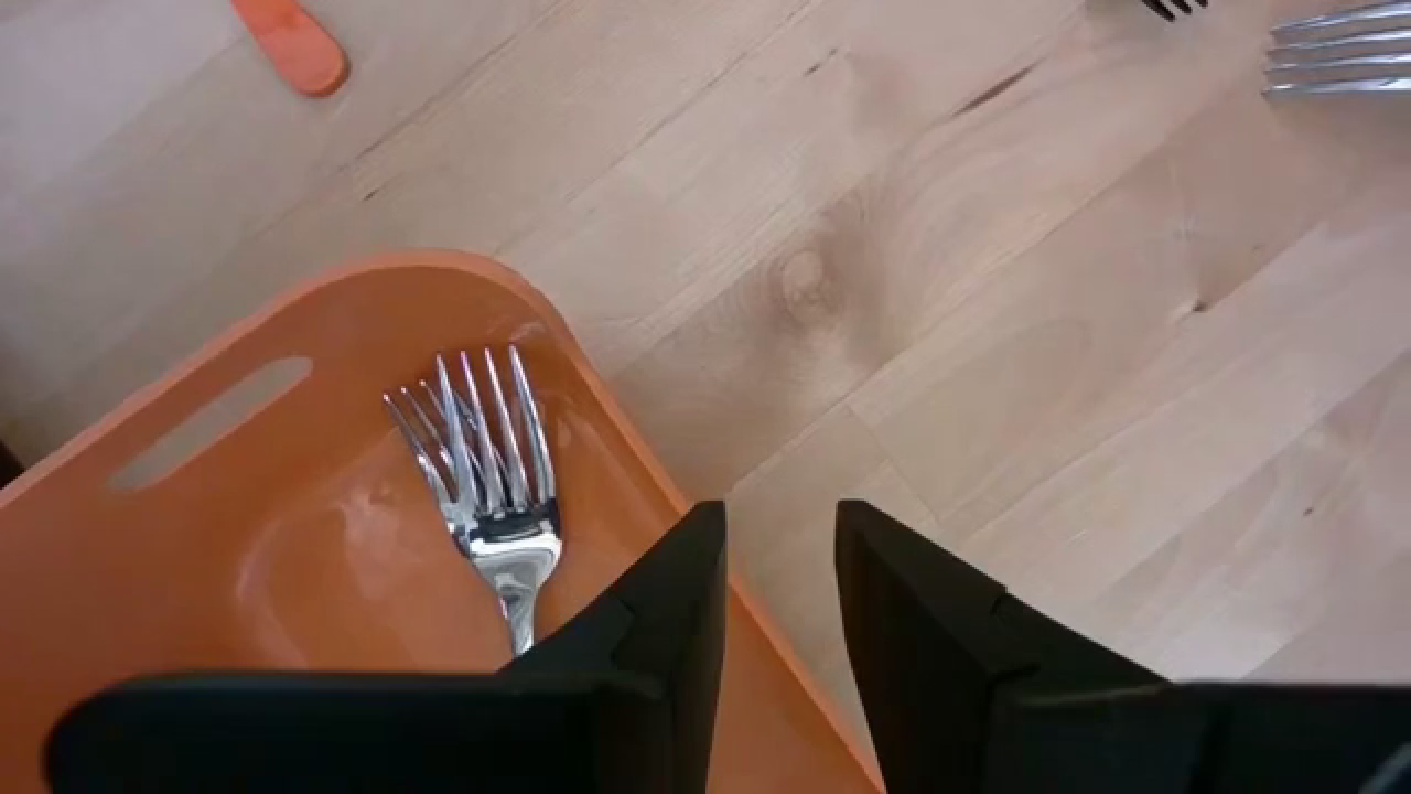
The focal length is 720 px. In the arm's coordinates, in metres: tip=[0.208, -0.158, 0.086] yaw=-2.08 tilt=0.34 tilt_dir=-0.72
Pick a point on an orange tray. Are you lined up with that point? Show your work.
Orange tray: pixel (334, 356)
Where the gripper would land: (721, 465)
Gap right in the image ≈ -0.090 m
Gap up in the image ≈ 0.029 m
Image right, in the arm's axes = (cos(yaw), sin(yaw)) = (cos(-2.08), sin(-2.08)) = (-0.487, -0.873)
Image up, in the arm's axes = (-sin(yaw), cos(yaw)) = (0.873, -0.487)
Move = gap right * image right + gap up * image up = -0.090 * (-0.487, -0.873) + 0.029 * (0.873, -0.487) = (0.069, 0.064) m
New position = tip + move = (0.208, -0.158) + (0.069, 0.064) = (0.277, -0.094) m
Length of the move = sqrt(0.069^2 + 0.064^2) = 0.094 m
Lined up (within 0.02 m)? 0.094 >= 0.02, so no
